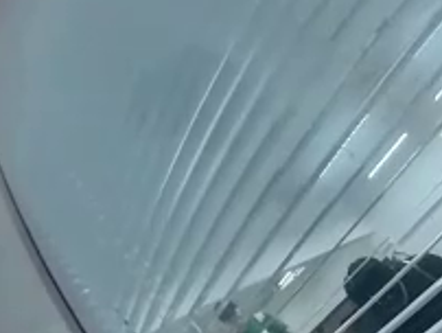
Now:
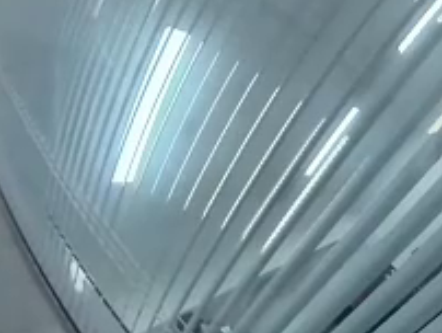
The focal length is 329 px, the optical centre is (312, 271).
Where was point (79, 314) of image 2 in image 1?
[86, 315]
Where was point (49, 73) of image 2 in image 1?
[59, 74]
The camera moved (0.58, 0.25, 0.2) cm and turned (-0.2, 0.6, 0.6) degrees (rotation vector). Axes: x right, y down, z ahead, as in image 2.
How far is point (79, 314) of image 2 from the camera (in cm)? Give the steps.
In image 1: (86, 315)
Lens distortion: too large to triangulate
Estimated depth ≈ 41.1 cm
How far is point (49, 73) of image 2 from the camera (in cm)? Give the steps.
In image 1: (59, 74)
Lens distortion: too large to triangulate
Estimated depth ≈ 32.9 cm
